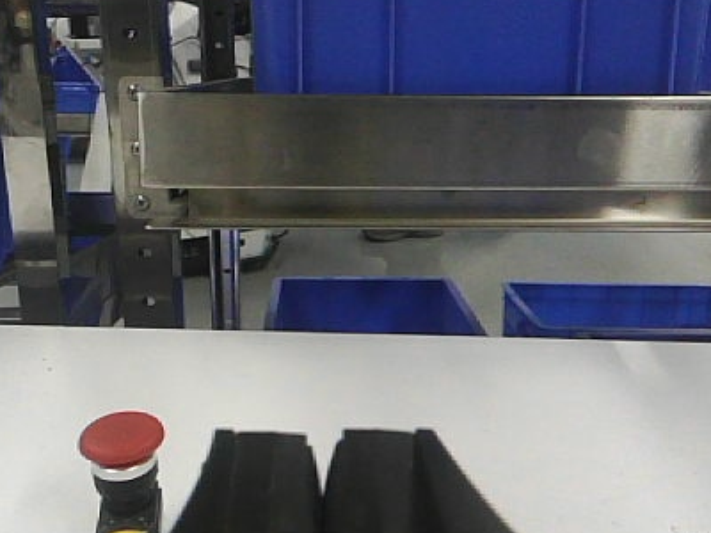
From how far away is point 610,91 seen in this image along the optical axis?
63.9 cm

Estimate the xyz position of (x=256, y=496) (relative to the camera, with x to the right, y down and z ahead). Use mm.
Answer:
(-11, 25, 96)

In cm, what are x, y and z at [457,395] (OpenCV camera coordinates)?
(6.7, 8.5, 57.7)

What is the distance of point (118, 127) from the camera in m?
0.740

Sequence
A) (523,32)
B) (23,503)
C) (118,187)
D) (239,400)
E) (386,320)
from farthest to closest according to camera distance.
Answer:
(386,320) > (118,187) > (523,32) > (239,400) > (23,503)

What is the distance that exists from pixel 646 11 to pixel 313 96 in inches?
9.49

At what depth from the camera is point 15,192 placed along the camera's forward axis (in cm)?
73.6

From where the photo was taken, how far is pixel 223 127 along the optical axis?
624 millimetres

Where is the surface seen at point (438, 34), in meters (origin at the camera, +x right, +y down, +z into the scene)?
(0.059, -0.166, 0.629)

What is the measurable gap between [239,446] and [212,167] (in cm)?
54.0

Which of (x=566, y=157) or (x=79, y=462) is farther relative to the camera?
(x=566, y=157)

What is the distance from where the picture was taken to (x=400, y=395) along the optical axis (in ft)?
1.886

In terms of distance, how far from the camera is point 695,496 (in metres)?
0.484

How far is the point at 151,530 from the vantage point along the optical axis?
0.406 m

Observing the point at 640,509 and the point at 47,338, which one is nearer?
the point at 640,509

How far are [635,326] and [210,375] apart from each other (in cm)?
122.7

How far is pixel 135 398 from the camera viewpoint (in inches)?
22.15

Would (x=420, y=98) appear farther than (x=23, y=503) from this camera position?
Yes

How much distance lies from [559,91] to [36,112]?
414 millimetres

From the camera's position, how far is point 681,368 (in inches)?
24.45

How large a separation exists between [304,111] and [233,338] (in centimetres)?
17.6

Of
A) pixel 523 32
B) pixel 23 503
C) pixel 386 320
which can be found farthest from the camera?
pixel 386 320

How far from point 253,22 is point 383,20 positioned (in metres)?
0.098
